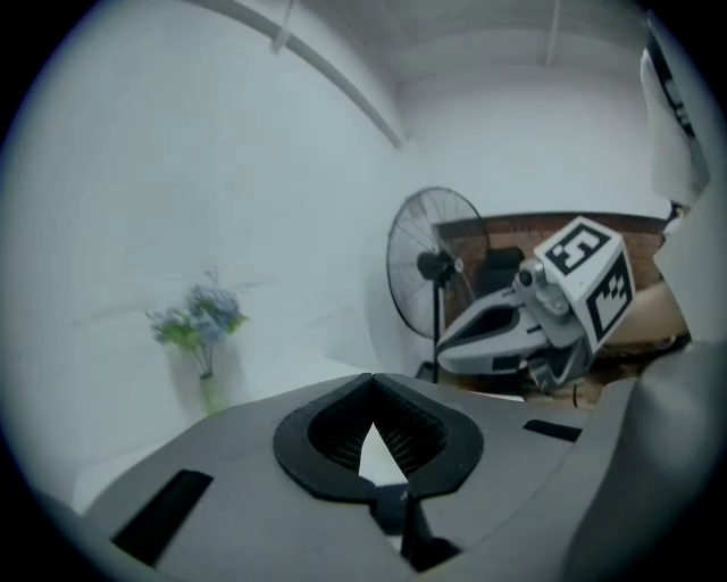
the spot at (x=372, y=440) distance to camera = 10.1 in
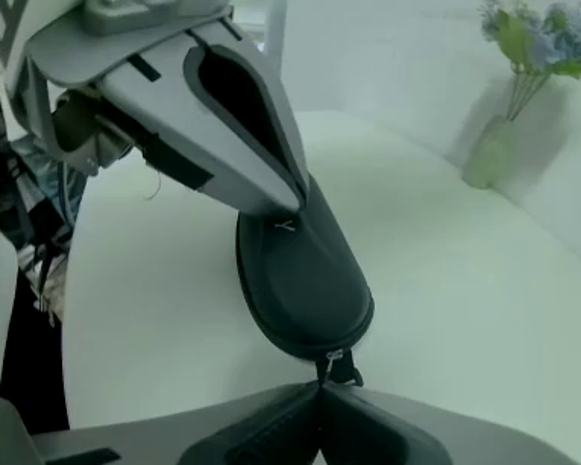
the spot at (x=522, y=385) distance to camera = 3.6 in
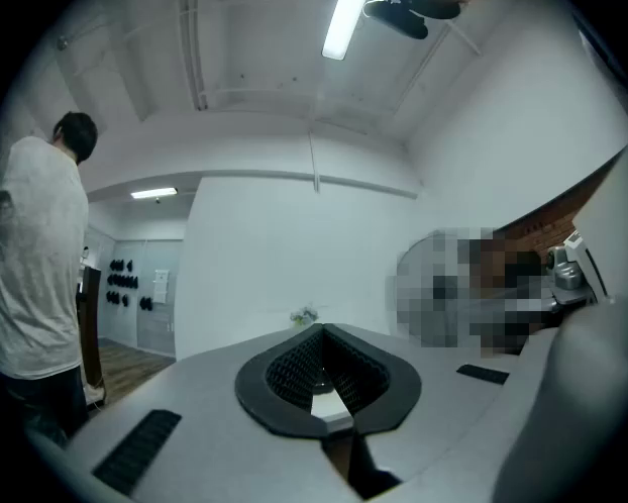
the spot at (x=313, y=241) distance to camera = 45.3 in
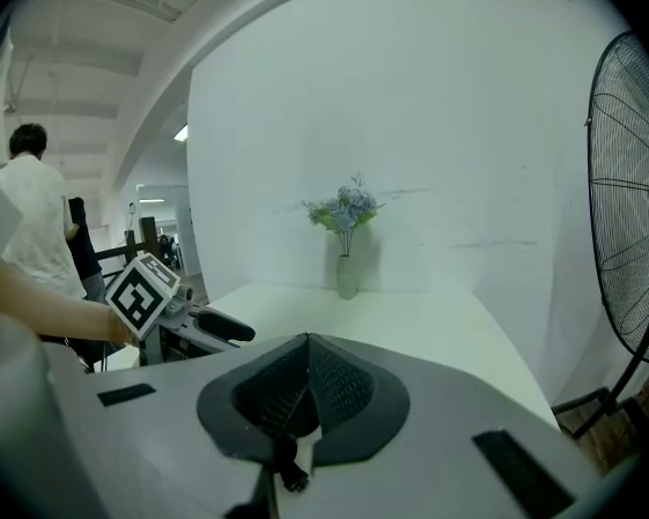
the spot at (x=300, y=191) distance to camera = 21.2 in
